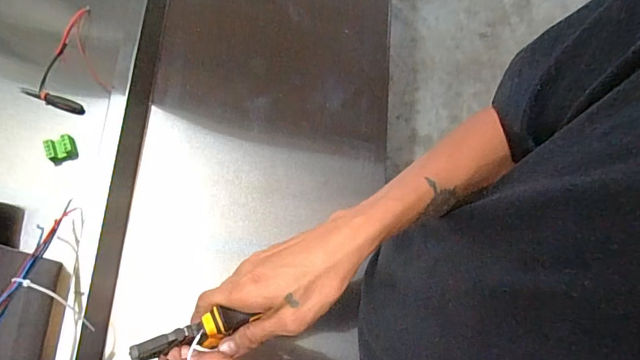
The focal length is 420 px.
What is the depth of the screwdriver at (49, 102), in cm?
47.2
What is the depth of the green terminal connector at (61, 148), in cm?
45.2
